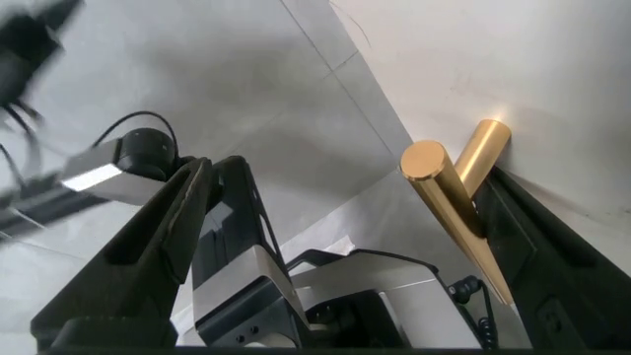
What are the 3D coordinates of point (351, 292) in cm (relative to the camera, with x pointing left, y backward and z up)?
(-8.0, -69.5, -24.8)

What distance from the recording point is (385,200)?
0.917m

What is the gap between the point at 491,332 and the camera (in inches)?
24.08

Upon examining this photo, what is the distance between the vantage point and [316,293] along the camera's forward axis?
711 millimetres

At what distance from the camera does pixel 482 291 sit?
668 mm

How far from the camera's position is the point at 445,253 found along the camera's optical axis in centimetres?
76.6

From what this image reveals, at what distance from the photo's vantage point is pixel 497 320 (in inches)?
24.65

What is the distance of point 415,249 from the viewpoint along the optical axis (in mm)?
812

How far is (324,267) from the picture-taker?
2.491 ft

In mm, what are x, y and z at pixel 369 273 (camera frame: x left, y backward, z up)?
(-123, -727, -217)

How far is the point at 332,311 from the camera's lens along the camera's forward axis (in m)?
0.680
